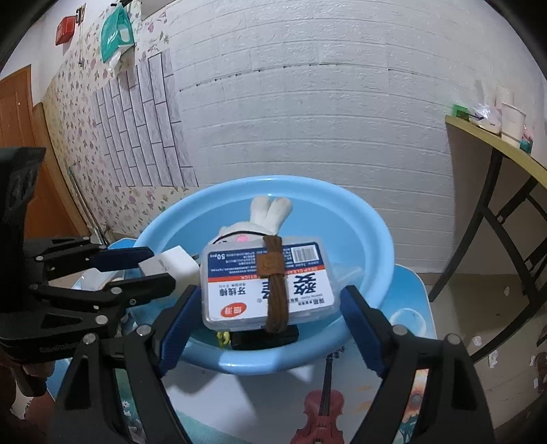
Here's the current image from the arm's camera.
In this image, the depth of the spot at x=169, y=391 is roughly 14.5 cm.
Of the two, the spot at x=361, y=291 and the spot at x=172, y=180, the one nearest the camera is the spot at x=361, y=291.
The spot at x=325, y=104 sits 50.8 cm from the camera.
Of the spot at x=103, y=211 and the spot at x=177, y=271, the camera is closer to the spot at x=177, y=271.
